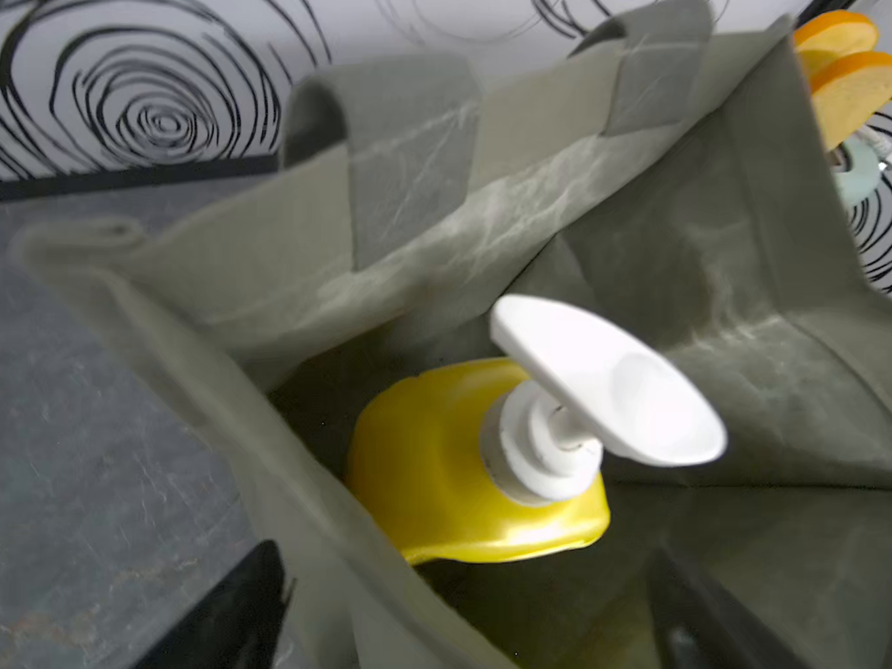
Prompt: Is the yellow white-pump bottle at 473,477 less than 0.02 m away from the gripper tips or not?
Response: nope

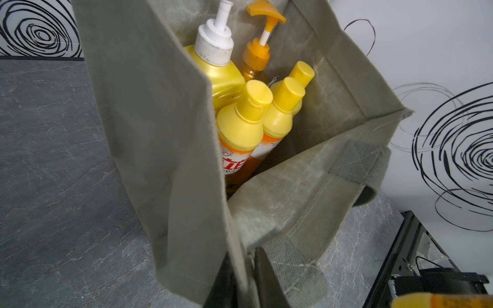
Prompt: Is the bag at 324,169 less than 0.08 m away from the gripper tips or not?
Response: nope

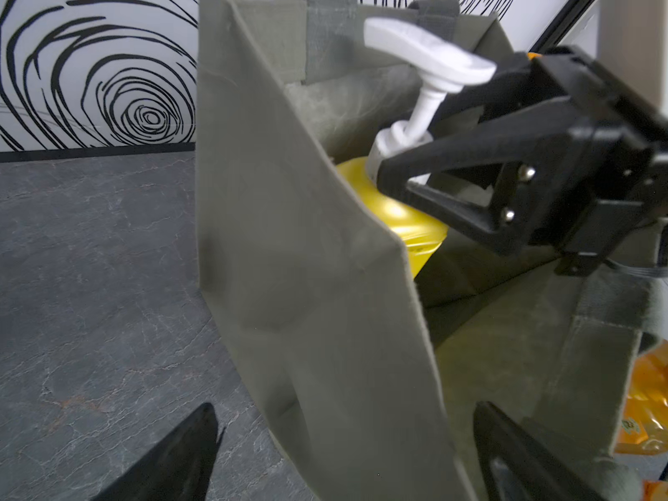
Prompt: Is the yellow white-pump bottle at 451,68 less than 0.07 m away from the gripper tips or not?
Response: nope

